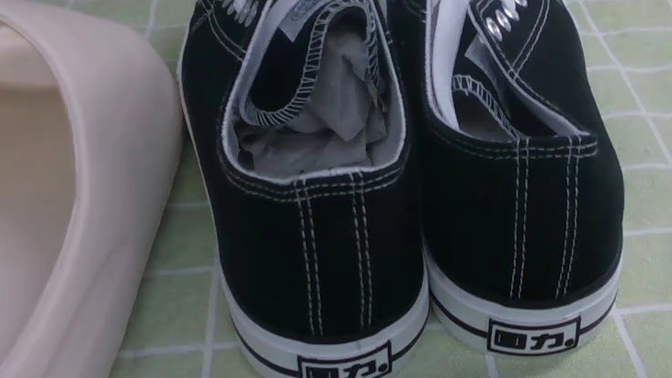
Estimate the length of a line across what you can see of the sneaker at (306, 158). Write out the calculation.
Real span: about 6.2 cm
Opposite edges: (205, 181), (406, 136)
Apparent span = sqrt((406 - 205)^2 + (181 - 136)^2) = 206 px
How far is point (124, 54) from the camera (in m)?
0.356
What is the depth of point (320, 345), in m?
0.264
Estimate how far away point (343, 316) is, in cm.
25.8
